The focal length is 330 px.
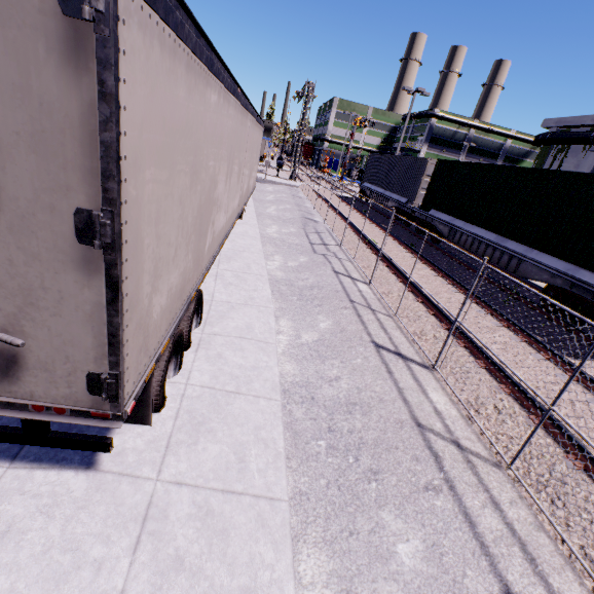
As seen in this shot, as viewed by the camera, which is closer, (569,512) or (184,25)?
(184,25)

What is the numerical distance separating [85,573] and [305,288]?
7539 millimetres

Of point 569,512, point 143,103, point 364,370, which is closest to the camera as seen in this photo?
point 143,103

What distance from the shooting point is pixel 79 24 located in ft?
4.91

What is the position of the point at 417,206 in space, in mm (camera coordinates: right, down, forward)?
(7141, -5336, 19527)

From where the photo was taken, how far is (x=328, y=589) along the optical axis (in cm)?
277

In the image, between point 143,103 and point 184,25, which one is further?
point 184,25

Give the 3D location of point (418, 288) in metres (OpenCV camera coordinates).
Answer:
(3.43, -0.23, 9.25)

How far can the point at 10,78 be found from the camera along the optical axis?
157 centimetres

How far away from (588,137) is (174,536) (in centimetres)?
3752

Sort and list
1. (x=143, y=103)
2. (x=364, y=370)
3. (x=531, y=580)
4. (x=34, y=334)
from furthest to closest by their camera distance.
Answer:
(x=364, y=370), (x=531, y=580), (x=34, y=334), (x=143, y=103)

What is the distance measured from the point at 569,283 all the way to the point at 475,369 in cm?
559

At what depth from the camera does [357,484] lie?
12.8 feet

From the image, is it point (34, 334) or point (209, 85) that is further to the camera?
point (209, 85)

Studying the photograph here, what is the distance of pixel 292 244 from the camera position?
13.5 m

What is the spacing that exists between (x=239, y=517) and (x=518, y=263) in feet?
38.7

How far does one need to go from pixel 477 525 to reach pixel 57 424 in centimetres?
448

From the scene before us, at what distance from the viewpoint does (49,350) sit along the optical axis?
218 cm

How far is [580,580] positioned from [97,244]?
16.6ft

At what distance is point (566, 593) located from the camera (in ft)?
9.73

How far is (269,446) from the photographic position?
3.60 m

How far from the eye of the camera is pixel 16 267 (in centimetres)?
194

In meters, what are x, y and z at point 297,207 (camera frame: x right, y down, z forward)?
(0.05, -5.55, 20.58)
